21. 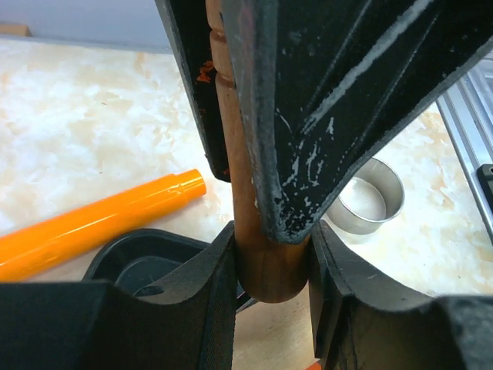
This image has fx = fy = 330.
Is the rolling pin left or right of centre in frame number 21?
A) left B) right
A) left
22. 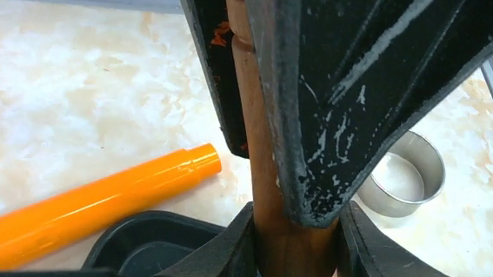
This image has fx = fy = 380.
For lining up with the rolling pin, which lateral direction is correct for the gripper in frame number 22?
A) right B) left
B) left
